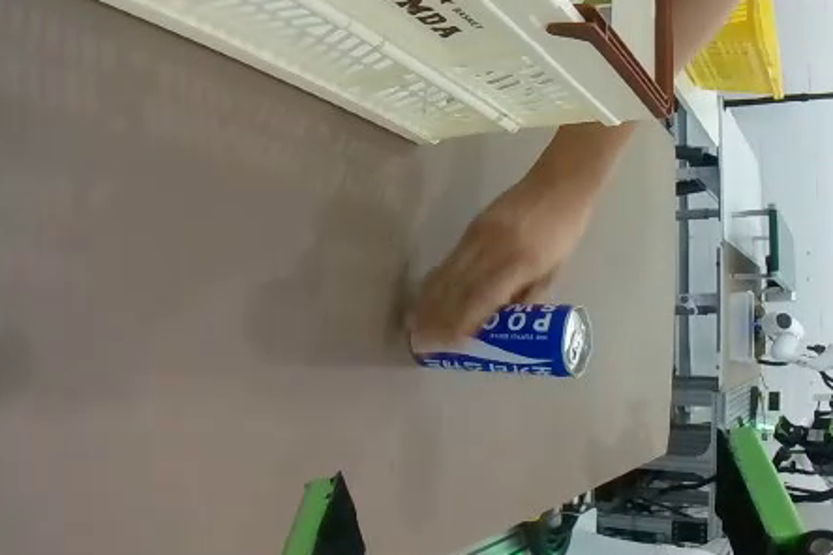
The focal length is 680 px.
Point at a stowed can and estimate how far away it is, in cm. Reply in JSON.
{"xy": [545, 340], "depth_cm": 46.5}
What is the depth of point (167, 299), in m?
0.332
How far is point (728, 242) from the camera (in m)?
2.683
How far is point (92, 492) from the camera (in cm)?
28.0
